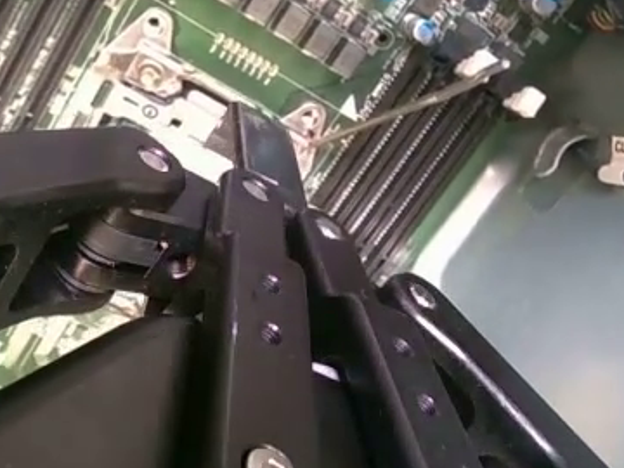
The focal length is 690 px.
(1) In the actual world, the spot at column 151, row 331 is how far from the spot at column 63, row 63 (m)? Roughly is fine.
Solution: 0.13 m
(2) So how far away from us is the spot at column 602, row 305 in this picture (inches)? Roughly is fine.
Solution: 7 in
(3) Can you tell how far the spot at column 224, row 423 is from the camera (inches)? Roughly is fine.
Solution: 3 in
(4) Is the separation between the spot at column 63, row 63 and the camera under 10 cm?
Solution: no
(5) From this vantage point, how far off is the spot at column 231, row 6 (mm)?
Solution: 192 mm
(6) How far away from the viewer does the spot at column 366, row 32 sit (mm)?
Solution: 206 mm
